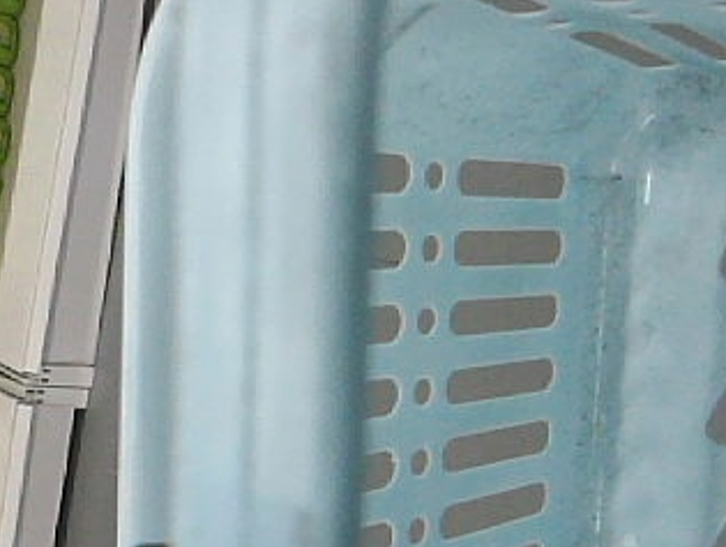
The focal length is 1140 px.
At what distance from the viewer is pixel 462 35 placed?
261 mm

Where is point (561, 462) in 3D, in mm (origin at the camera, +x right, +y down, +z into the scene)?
(53, 51, 314)

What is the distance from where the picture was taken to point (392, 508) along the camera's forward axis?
294 millimetres

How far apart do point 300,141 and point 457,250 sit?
0.648ft

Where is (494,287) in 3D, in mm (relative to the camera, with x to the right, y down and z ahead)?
(33, 4, 293)

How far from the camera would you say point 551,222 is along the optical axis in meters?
0.303

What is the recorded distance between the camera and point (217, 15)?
9.1 centimetres

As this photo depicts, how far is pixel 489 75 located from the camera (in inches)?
10.48

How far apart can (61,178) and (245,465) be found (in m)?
2.039

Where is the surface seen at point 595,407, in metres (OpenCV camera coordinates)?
(0.063, 0.037, 0.319)

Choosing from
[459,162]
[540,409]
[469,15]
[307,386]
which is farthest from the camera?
[540,409]

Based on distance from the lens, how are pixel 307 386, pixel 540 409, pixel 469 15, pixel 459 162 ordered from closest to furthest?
1. pixel 307 386
2. pixel 469 15
3. pixel 459 162
4. pixel 540 409

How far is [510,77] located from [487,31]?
0.063 ft

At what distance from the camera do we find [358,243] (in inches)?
3.47

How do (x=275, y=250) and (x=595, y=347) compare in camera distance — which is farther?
(x=595, y=347)

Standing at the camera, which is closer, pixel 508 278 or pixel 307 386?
pixel 307 386

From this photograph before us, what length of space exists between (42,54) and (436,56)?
1952mm

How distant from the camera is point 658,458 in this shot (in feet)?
1.032

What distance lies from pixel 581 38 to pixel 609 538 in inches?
5.52

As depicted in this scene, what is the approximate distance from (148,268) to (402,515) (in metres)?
0.111

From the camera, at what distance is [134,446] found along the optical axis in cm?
21.5

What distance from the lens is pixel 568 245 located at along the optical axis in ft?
1.010

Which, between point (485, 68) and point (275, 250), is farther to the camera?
point (485, 68)
